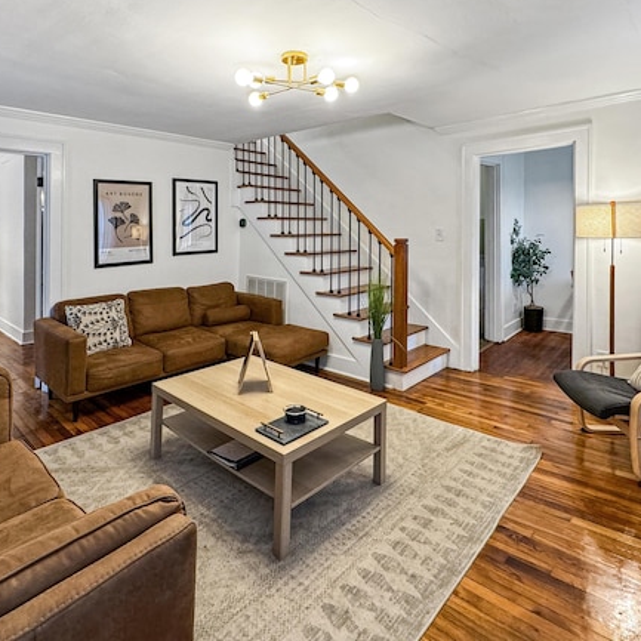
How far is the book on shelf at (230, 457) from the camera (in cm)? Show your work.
Opposite edges: (206, 453), (261, 456)
Physical size ≈ 27.5 cm
Size in pixels = √((261 − 206)² + (456 − 453)²) = 55 px
Focal length ≈ 450 px
Depth = focal length × physical size ÷ size in pixels = 450 × 27.5 ÷ 55 = 225.0 cm
